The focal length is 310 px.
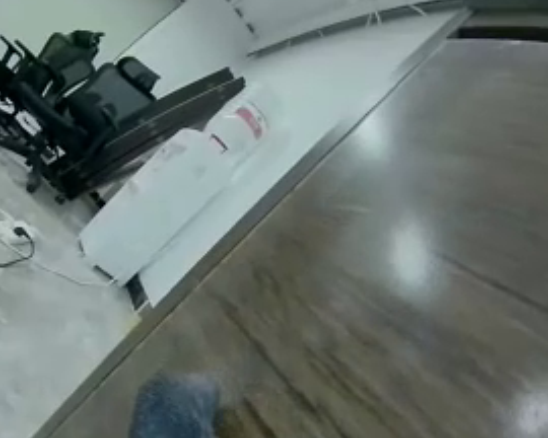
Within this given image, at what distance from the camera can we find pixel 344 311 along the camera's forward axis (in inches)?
4.38

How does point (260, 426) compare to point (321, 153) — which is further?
point (321, 153)

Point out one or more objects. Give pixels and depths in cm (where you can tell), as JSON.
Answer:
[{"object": "cloth", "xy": [175, 426], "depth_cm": 7.8}, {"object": "glossy door", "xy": [498, 337]}]

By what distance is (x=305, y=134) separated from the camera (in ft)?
5.001

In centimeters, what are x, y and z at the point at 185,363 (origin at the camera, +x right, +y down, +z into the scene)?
(-3.9, 6.6, 12.4)

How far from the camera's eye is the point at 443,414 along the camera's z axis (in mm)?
71

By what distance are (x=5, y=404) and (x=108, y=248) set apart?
1.026 metres

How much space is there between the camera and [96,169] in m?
1.990

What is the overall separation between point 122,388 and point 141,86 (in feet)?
7.305

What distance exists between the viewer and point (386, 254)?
0.122 metres

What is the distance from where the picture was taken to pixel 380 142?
0.581ft

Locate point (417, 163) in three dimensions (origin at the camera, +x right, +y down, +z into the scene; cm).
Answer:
(6.7, -2.8, 15.2)

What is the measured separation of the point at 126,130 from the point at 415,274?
2.333 meters

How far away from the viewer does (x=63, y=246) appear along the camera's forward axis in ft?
3.617

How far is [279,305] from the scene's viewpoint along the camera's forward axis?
0.417 feet

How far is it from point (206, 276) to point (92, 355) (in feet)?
2.285

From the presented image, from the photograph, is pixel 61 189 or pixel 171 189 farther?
pixel 61 189
